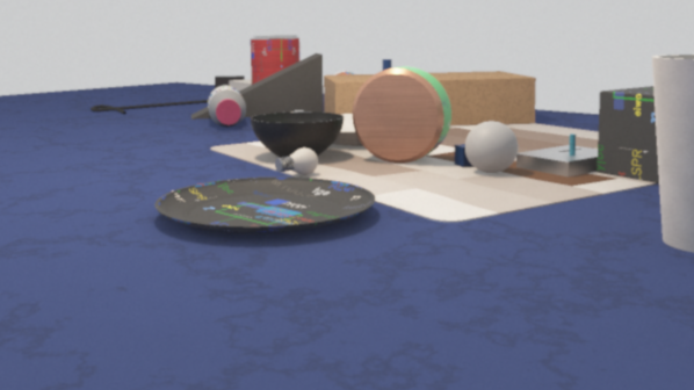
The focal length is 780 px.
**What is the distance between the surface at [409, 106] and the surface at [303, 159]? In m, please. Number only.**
0.11

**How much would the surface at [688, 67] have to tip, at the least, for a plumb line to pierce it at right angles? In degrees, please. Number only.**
85

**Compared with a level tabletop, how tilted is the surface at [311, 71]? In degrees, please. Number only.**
90

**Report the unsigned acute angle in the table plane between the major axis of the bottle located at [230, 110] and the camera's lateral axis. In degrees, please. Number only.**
79

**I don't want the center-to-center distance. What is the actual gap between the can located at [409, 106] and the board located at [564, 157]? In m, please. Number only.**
0.06

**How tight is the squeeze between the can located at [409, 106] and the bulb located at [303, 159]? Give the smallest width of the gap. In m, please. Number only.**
0.06

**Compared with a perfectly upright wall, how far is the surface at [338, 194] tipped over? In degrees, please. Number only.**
71

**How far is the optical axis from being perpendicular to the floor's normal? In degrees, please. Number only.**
13

